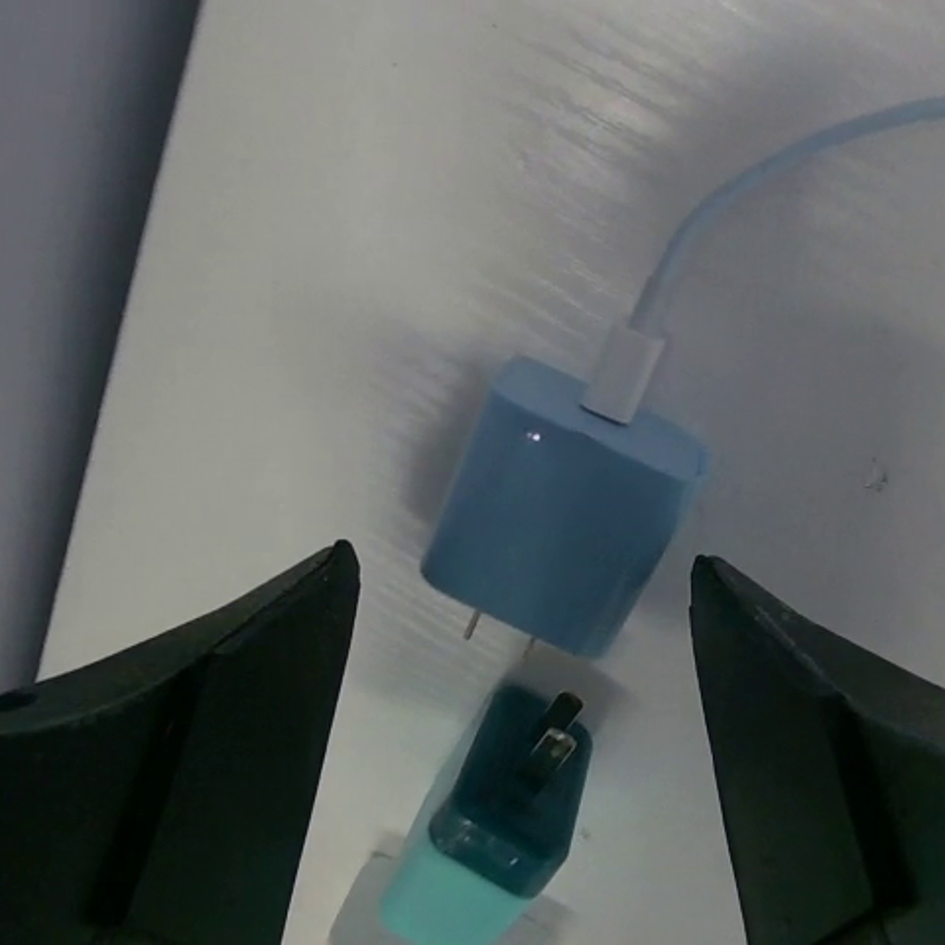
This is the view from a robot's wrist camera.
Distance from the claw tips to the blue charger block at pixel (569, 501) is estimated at 2.4 cm.
